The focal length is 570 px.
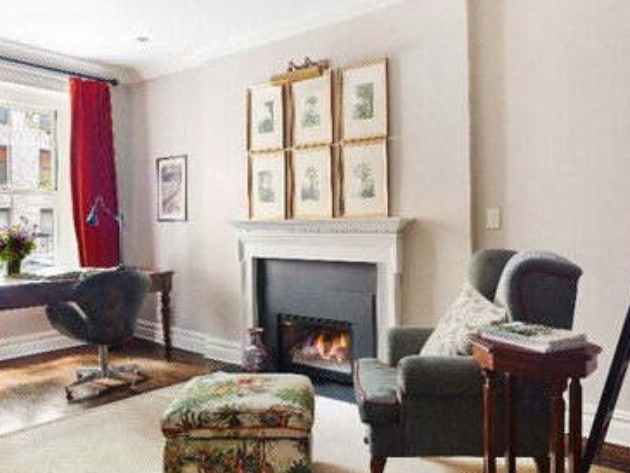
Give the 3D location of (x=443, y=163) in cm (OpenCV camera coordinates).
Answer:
(78, -44, 348)

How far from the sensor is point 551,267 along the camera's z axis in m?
2.18

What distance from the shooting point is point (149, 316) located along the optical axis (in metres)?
5.58

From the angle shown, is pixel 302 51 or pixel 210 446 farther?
pixel 302 51

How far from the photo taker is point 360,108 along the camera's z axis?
12.6ft

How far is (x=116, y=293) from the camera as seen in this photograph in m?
3.90

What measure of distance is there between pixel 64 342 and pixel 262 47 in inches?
127

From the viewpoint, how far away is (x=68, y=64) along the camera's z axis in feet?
17.0

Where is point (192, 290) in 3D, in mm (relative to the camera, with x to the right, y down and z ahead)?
(-1108, 487, 5118)

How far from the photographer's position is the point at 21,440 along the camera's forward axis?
9.82 ft

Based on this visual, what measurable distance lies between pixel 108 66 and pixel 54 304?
2.62 metres

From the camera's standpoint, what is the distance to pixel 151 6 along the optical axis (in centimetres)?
395

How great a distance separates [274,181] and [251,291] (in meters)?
0.91

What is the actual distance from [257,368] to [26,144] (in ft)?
9.77

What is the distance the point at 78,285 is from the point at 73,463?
1373 mm

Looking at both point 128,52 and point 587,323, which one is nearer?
point 587,323

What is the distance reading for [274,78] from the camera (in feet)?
14.0

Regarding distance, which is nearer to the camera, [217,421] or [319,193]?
[217,421]

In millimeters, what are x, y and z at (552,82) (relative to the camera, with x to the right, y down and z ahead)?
(1301, -842, 3135)

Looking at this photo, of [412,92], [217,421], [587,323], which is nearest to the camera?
[217,421]

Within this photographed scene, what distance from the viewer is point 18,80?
491 cm

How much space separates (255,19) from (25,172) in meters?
2.56

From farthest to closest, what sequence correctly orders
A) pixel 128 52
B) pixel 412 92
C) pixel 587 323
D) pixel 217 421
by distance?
pixel 128 52 > pixel 412 92 > pixel 587 323 > pixel 217 421
